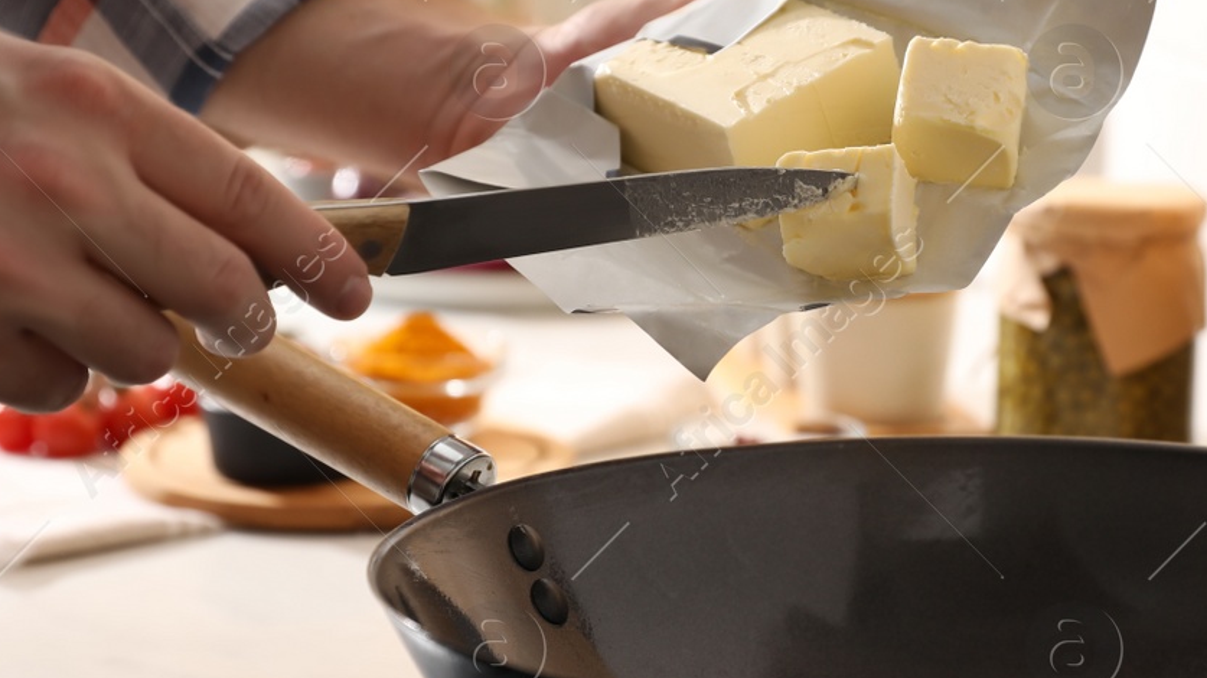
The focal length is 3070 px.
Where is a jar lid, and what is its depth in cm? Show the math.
Location: (1112, 264)
Opposite edges: (1011, 231), (1201, 295)
Size in pixels = sqrt((1201 - 1011)^2 + (295 - 231)^2) = 200 px
Actual size: about 7.2 cm
Distance = focal length * actual size / size in pixels = 3070 * 7.2 / 200 = 110.5 cm
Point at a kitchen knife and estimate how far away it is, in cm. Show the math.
Location: (567, 215)
Opposite edges: (346, 238), (850, 173)
Size in pixels = sqrt((850 - 346)^2 + (238 - 173)^2) = 508 px
Actual size: about 12.6 cm
Distance = focal length * actual size / size in pixels = 3070 * 12.6 / 508 = 76.1 cm
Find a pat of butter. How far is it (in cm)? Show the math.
Location: (752, 93)
Opposite edges: (597, 110), (897, 69)
Size in pixels = sqrt((897 - 597)^2 + (110 - 69)^2) = 303 px
Actual size: about 8.4 cm
Distance = focal length * actual size / size in pixels = 3070 * 8.4 / 303 = 85.1 cm
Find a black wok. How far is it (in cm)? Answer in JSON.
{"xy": [1005, 657], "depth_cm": 83.7}
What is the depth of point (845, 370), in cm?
124.6
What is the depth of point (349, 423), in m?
0.79
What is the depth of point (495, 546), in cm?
77.8
